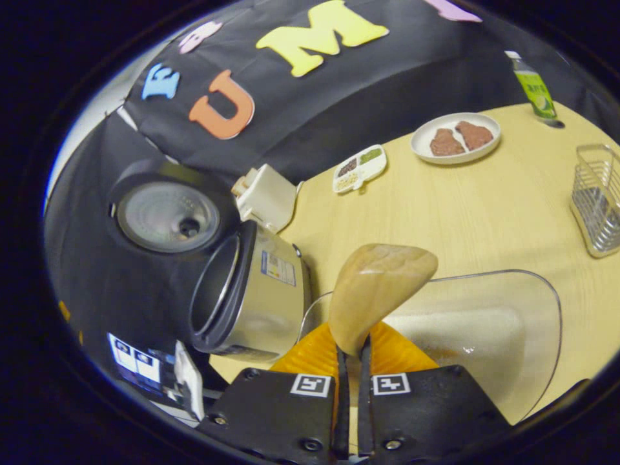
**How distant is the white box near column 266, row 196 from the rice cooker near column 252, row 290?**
Around 369 millimetres.

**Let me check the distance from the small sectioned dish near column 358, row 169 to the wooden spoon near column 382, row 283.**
Close to 486 millimetres.

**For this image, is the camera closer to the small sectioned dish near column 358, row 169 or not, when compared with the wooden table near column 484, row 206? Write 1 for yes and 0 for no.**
0

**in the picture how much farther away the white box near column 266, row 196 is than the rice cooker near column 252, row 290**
That's about 314 millimetres.

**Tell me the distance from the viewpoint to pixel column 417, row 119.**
About 463 millimetres from the camera.

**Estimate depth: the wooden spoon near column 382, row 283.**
I'd say 74 millimetres.

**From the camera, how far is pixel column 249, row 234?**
Close to 285 millimetres.

